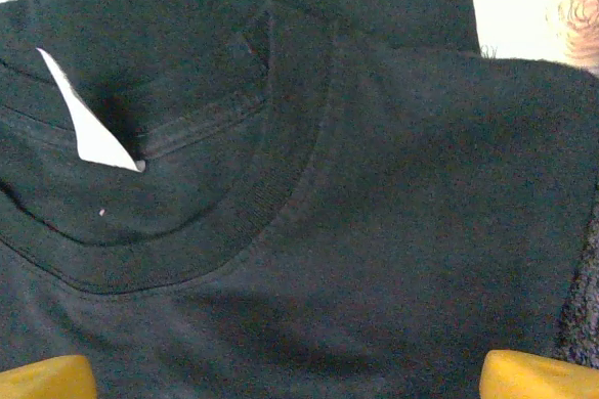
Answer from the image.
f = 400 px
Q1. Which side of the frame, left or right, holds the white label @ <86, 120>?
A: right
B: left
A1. B: left

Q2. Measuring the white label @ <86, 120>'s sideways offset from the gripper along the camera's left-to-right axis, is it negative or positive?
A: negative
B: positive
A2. A: negative

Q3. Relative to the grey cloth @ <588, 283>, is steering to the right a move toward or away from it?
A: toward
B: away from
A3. A: toward

